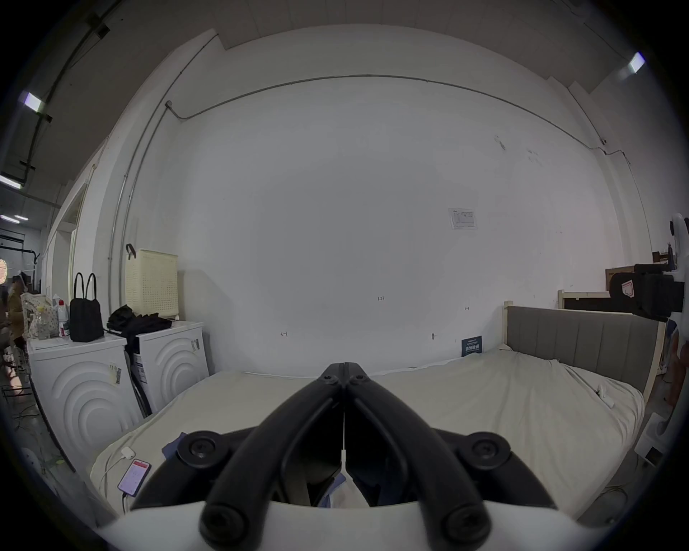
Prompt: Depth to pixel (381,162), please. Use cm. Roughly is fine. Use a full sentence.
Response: Seen from the camera, pixel (381,162) lies at a depth of 133 cm.

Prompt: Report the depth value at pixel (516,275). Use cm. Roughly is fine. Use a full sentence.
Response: The estimated depth of pixel (516,275) from the camera is 124 cm.

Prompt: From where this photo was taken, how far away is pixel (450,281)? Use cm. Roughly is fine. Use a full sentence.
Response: Along the camera's viewing axis, pixel (450,281) is 126 cm out.

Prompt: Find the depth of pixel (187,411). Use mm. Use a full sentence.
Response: The distance from the camera to pixel (187,411) is 584 mm.

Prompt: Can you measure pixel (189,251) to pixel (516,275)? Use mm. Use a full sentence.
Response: The estimated distance from pixel (516,275) to pixel (189,251) is 2643 mm.

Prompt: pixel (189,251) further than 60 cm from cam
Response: yes

